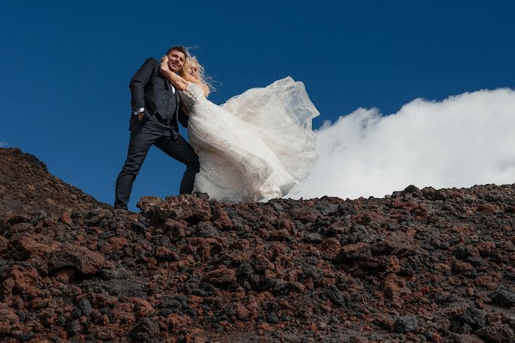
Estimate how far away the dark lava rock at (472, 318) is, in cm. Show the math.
Endpoints: (462, 311), (484, 325)
Actual size: about 15.8 cm
Size in pixels = sqrt((484 - 462)^2 + (325 - 311)^2) = 26 px
Focal length: about 620 px
Distance = focal length * actual size / size in pixels = 620 * 15.8 / 26 = 376.8 cm
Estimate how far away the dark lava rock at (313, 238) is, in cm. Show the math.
Endpoints: (302, 238), (322, 238)
Actual size: about 15.4 cm
Size in pixels = 322 - 302 = 20 px
Distance = focal length * actual size / size in pixels = 620 * 15.4 / 20 = 477.4 cm
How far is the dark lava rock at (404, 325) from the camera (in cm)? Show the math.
Endpoints: (393, 324), (418, 324)
Actual size: about 14.4 cm
Size in pixels = 418 - 393 = 25 px
Distance = focal length * actual size / size in pixels = 620 * 14.4 / 25 = 357.1 cm
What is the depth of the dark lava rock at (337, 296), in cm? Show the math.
Endpoints: (327, 287), (345, 305)
Actual size: about 16.1 cm
Size in pixels = sqrt((345 - 327)^2 + (305 - 287)^2) = 25 px
Distance = focal length * actual size / size in pixels = 620 * 16.1 / 25 = 399.3 cm
